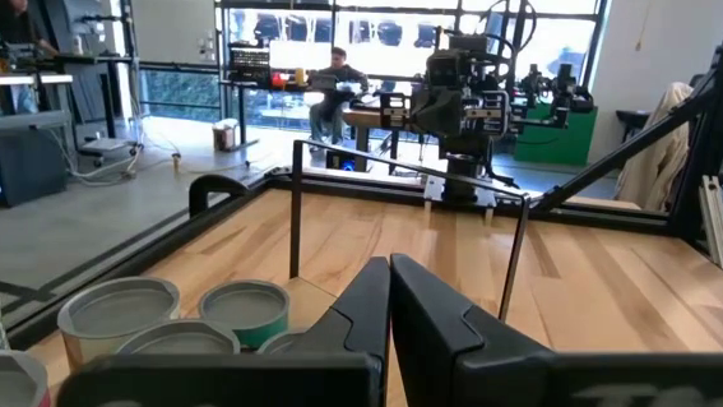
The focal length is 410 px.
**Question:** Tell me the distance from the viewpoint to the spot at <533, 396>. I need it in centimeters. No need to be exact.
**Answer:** 4 cm

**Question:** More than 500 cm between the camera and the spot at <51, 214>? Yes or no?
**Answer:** no

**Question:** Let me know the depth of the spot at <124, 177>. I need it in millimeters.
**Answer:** 3495 mm

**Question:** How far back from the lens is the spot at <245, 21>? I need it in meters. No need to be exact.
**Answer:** 3.99 m

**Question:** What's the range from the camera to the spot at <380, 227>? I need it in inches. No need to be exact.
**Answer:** 26 in

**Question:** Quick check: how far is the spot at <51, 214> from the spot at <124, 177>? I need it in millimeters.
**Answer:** 849 mm

